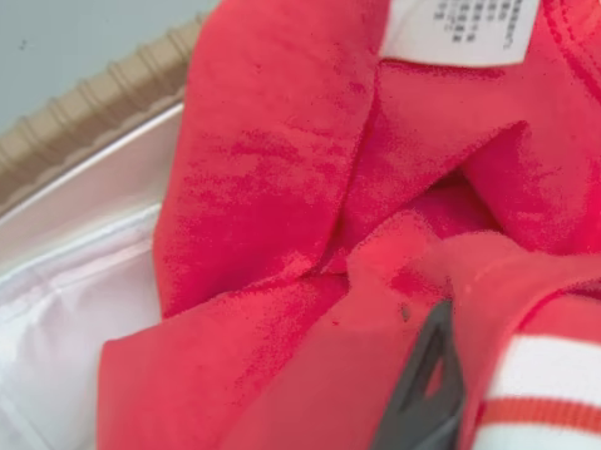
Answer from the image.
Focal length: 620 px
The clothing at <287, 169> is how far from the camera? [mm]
~136 mm
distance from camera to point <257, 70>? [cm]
~12 cm
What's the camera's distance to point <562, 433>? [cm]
~6 cm
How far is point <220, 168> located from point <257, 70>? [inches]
~1 in
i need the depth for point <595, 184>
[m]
~0.14 m
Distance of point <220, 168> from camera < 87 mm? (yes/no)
no
